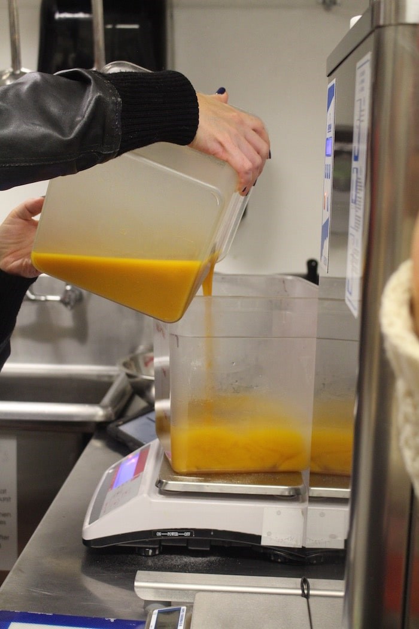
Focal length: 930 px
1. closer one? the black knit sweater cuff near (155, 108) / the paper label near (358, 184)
the paper label
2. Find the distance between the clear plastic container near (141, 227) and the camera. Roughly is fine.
107 centimeters
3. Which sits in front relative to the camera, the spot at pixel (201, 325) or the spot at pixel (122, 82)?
the spot at pixel (122, 82)
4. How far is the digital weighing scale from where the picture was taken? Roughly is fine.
118 centimeters
